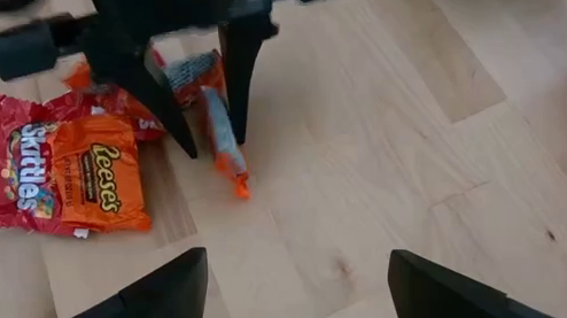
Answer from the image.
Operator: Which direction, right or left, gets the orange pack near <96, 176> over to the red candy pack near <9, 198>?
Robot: left
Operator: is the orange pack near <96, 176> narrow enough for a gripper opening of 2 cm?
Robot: no
